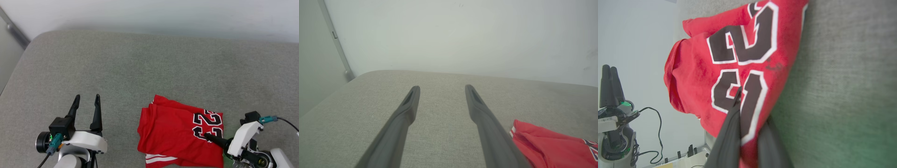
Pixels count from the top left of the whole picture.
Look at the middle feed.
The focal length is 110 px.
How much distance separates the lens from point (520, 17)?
1.661 feet

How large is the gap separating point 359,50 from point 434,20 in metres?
0.477

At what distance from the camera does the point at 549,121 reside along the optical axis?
265 millimetres

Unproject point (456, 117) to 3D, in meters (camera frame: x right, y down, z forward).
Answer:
(0.021, 0.086, 0.266)

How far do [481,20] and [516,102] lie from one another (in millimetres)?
399

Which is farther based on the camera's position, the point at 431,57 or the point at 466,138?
the point at 431,57

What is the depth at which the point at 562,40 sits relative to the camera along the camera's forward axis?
54.1 cm

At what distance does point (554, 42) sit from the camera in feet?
1.807

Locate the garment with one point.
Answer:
(551, 147)

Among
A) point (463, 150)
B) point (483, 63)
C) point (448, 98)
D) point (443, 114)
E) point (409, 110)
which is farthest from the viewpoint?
point (483, 63)

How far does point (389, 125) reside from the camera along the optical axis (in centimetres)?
6.5

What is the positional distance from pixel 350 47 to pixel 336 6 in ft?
0.679

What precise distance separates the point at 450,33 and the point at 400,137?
56.6 centimetres

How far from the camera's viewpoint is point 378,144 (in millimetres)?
55

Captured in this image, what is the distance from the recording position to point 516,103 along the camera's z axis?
31.6 cm

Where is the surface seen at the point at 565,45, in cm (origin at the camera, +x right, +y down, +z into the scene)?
(60.7, -17.7, 55.4)

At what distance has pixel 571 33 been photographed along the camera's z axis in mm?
521

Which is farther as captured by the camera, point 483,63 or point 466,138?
point 483,63
